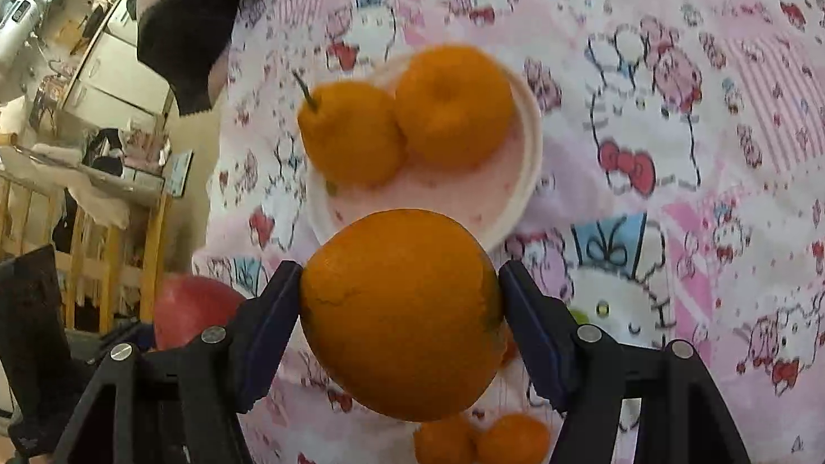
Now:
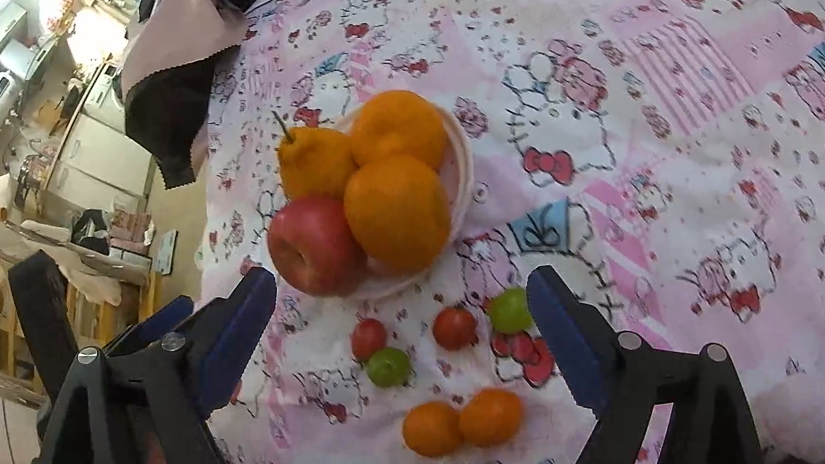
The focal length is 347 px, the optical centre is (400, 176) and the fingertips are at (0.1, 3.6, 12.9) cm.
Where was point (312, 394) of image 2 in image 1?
[316, 377]
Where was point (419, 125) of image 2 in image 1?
[479, 95]
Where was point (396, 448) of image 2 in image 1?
[403, 451]
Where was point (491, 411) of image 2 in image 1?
[516, 441]
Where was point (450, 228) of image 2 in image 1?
[504, 219]
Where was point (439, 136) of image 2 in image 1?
[504, 106]
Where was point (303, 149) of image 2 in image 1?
[331, 119]
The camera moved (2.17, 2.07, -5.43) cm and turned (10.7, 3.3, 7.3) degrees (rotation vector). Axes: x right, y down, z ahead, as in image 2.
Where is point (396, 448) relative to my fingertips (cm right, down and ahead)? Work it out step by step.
In image 1: (403, 451)
Lens distortion: too large to triangulate
Depth ≈ 20.9 cm
Right of the camera ≈ -0.3 cm
Down from the camera ≈ 21.2 cm
Offset = (right, down, depth) − fingertips = (-0.3, 21.2, 20.9) − (0.1, 3.6, 12.9) = (-0.4, 17.6, 8.0) cm
Between the fingers? no
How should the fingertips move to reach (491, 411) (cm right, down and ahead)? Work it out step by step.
In image 1: (516, 441)
Lens distortion: too large to triangulate
Depth ≈ 16.8 cm
Right of the camera ≈ 5.5 cm
Down from the camera ≈ 14.1 cm
Offset = (right, down, depth) − fingertips = (5.5, 14.1, 16.8) − (0.1, 3.6, 12.9) = (5.4, 10.5, 3.9) cm
Between the fingers? no
